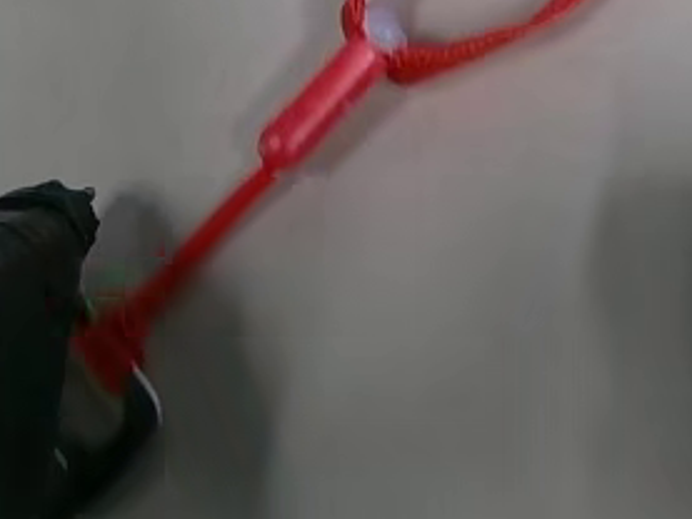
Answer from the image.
[request] The spot at (33, 63) — depth in cm?
[reply] About 11.8 cm.
[request] Report the depth value at the spot at (630, 370). Report lengths in cm.
[reply] It's 10.1 cm away.
[request] If I drew a straight line from the spot at (630, 370) to the spot at (33, 63), how long would it be in cm?
[reply] Looks like 7.7 cm.
[request] which is deeper the spot at (336, 21) or the spot at (73, 218)
[reply] That would be the spot at (336, 21).
[request] What is the distance between the spot at (563, 153) and the spot at (261, 258), measured point to point in cm?
[reply] It's about 3.5 cm.
[request] How far off is the spot at (563, 153) from whoever took this picture in cm?
[reply] Looks like 10.7 cm.
[request] Can you estimate how far the spot at (468, 420) is from the spot at (73, 218) in cm?
[reply] It's about 4.3 cm.
[request] quick q: the spot at (468, 420) under 20 cm from the cam?
[reply] yes
